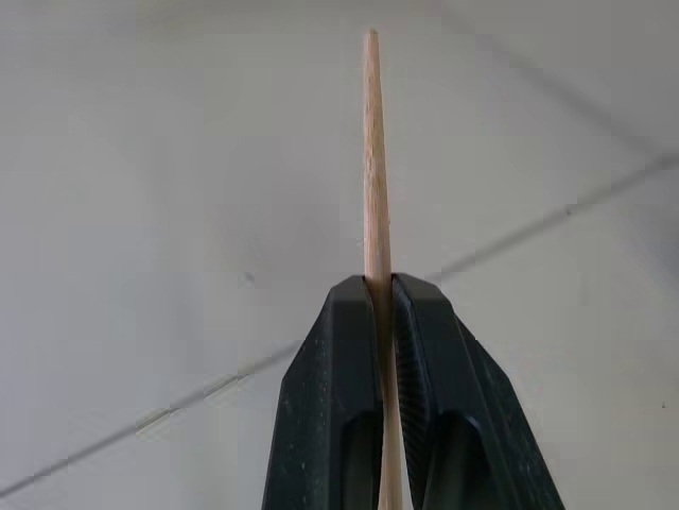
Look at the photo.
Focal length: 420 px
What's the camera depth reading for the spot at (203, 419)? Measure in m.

0.13 meters

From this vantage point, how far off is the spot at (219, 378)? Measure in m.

0.14 meters

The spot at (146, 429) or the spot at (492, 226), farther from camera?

The spot at (492, 226)

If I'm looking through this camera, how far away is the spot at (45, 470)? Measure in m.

0.13 meters

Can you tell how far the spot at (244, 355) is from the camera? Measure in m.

0.14 meters

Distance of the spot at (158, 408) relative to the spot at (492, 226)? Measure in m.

0.14 meters

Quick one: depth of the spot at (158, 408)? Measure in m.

0.13 meters

